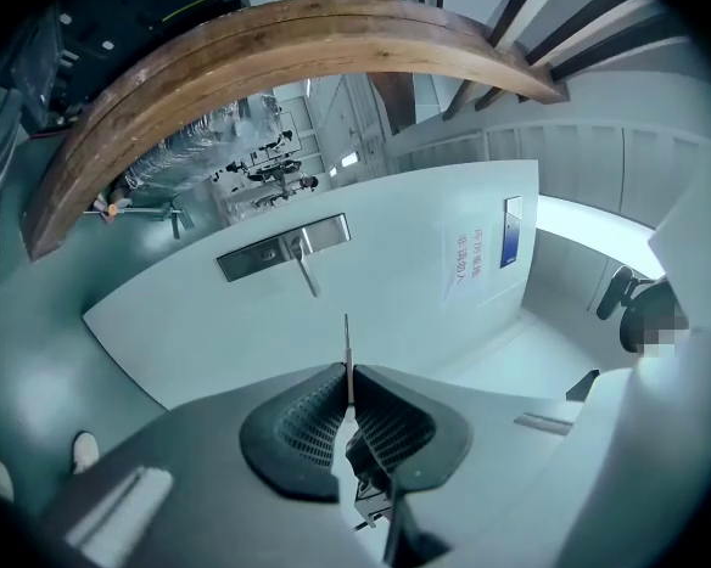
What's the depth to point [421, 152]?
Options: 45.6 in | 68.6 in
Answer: 68.6 in
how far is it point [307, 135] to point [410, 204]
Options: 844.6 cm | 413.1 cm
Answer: 413.1 cm
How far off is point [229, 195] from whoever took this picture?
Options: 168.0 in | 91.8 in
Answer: 91.8 in
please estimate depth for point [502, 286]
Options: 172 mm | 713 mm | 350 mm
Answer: 713 mm
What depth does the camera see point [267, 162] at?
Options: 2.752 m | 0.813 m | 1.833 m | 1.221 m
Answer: 2.752 m
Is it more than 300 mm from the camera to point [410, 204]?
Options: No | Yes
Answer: Yes
